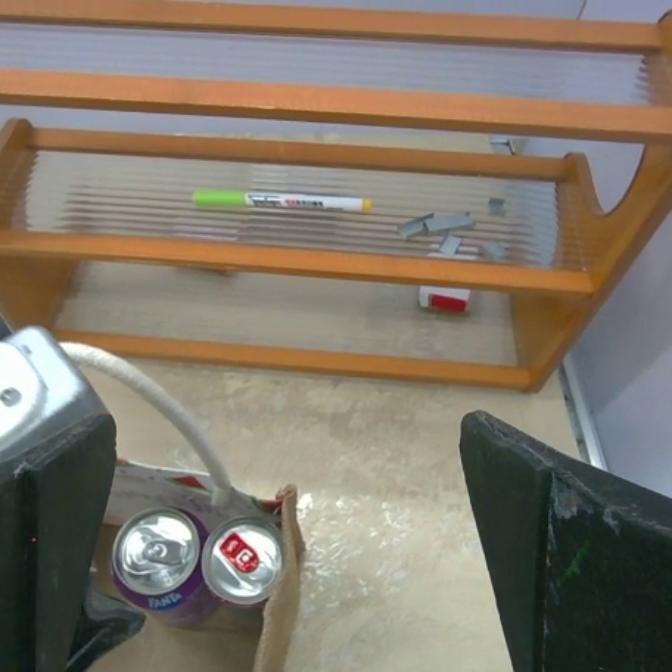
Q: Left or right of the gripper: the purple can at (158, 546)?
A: left
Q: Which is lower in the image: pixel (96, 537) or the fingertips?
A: pixel (96, 537)
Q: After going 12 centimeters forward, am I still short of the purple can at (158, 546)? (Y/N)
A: N
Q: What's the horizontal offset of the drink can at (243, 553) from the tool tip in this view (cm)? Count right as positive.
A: -2.7
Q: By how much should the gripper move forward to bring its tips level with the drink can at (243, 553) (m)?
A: 0.044
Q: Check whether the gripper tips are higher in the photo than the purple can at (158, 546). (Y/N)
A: Y
